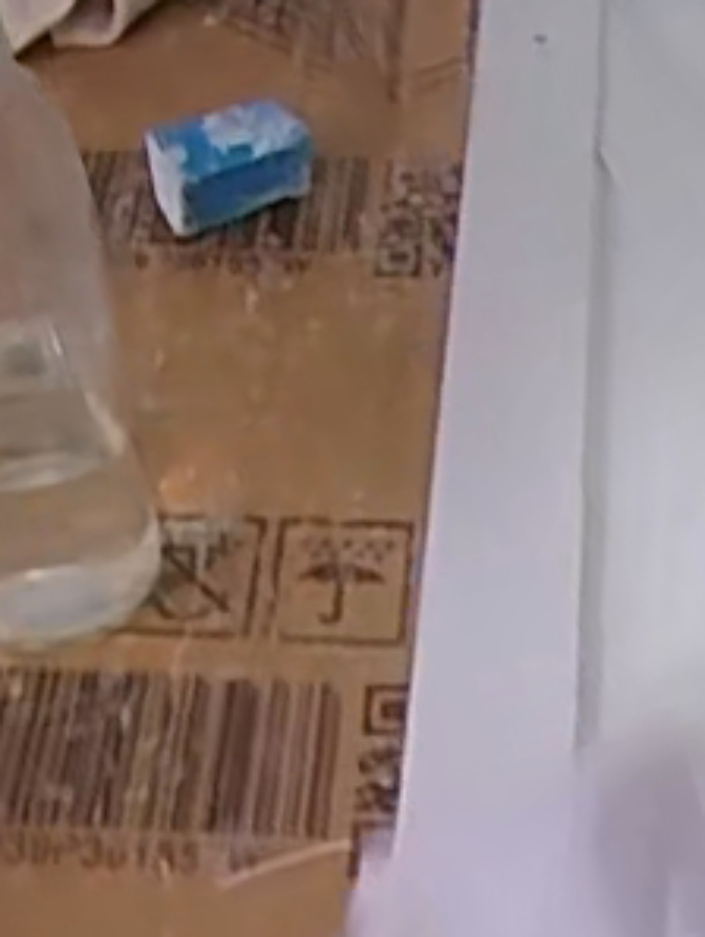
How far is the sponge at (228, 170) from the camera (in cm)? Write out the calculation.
Edges: (152, 188), (312, 142)
Real size: about 5.2 cm
Size in pixels = sqrt((312 - 152)^2 + (188 - 142)^2) = 166 px
Focal length: about 1770 px
Distance = focal length * real size / size in pixels = 1770 * 5.2 / 166 = 55.4 cm
